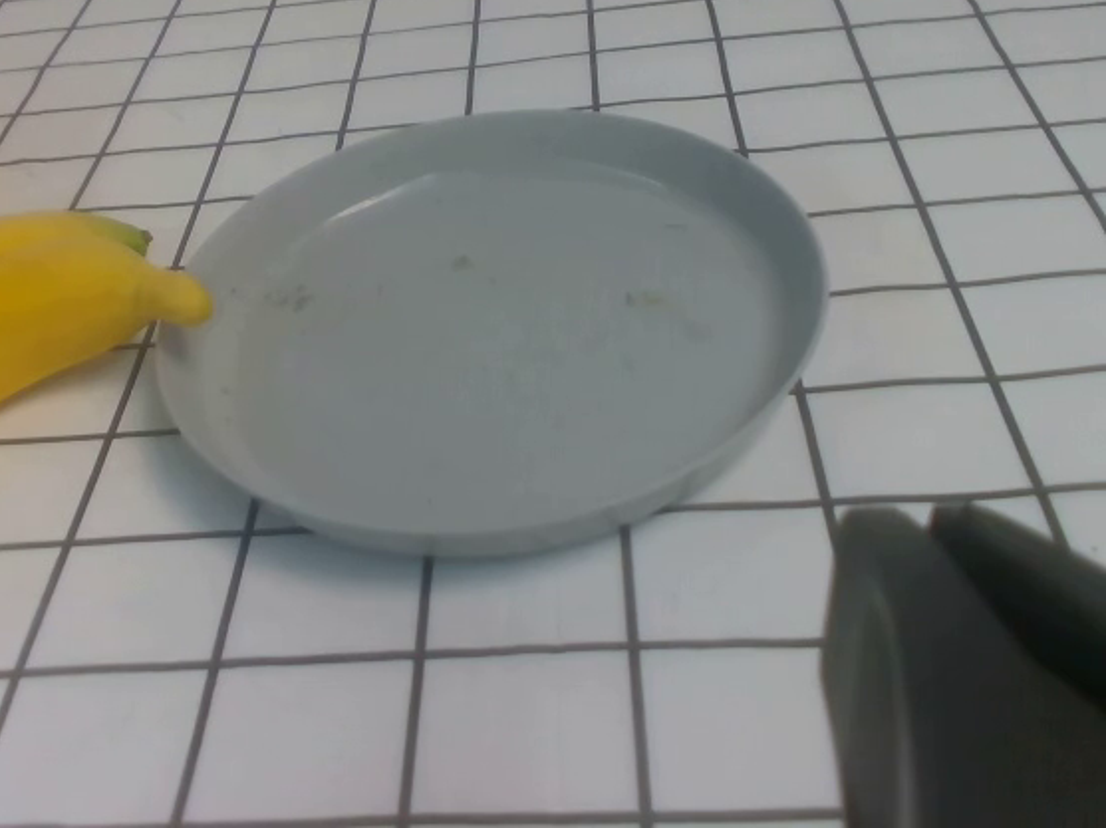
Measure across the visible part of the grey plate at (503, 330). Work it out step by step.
True span: about 18.6 cm
Edges: (162, 390), (824, 280)
Span in pixels = sqrt((824 - 162)^2 + (390 - 280)^2) = 671 px
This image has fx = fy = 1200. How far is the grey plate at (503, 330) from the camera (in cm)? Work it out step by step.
Depth = focal length * true span / span in pixels = 1200 * 18.6 / 671 = 33.3 cm
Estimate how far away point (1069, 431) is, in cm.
30.1
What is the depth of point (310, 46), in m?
0.528
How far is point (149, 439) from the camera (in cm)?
34.9
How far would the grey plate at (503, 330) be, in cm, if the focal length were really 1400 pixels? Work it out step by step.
Depth = focal length * true span / span in pixels = 1400 * 18.6 / 671 = 38.8 cm
